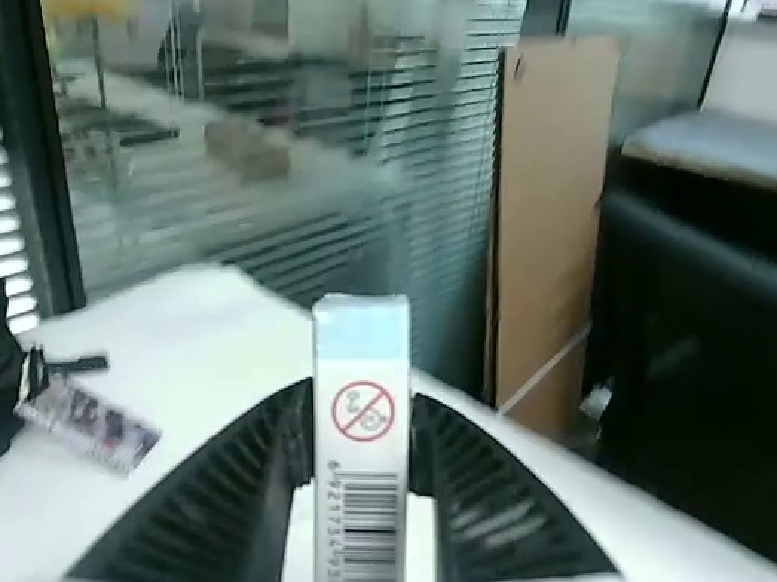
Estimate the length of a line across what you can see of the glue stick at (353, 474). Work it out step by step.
Physical size ≈ 1.8 cm
Edges: (315, 474), (407, 474)
Size in pixels = 407 - 315 = 92 px
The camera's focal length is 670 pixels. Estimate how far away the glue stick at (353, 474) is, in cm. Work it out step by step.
Depth = focal length * physical size / size in pixels = 670 * 1.8 / 92 = 13.1 cm
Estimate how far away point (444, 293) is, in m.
1.343
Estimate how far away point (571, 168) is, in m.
1.422
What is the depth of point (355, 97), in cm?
99.1
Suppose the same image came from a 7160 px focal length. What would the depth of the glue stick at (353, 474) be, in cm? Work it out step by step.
Depth = focal length * physical size / size in pixels = 7160 * 1.8 / 92 = 140.1 cm
